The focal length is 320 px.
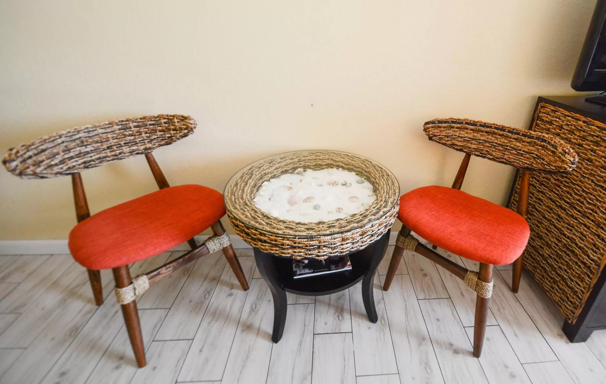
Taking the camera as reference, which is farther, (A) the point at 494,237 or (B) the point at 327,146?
(B) the point at 327,146

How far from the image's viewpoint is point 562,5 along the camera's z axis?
1.30 m

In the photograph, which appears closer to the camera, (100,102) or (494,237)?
(494,237)

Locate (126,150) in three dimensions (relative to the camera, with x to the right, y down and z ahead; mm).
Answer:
(-743, -176, 1365)

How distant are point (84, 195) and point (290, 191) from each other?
851mm

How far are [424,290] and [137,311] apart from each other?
1.29 meters

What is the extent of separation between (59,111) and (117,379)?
1.21 m

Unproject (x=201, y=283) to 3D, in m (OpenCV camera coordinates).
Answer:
(-0.52, 0.47, 1.65)

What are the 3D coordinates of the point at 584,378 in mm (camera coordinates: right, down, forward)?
(1030, 684, 1188)

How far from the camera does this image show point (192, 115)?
60.2 inches

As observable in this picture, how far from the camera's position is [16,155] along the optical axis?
107 centimetres

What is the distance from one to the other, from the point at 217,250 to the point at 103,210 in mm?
567

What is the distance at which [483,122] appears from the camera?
52.4 inches

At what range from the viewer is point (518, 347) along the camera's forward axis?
1.30 meters

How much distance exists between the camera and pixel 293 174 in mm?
1416

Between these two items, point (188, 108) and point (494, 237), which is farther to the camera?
point (188, 108)

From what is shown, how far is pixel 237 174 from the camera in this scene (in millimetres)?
1364

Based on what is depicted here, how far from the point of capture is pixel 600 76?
1.24 meters

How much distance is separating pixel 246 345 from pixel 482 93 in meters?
1.51

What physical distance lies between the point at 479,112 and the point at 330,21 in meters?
0.80

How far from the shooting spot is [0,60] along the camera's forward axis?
1426 mm
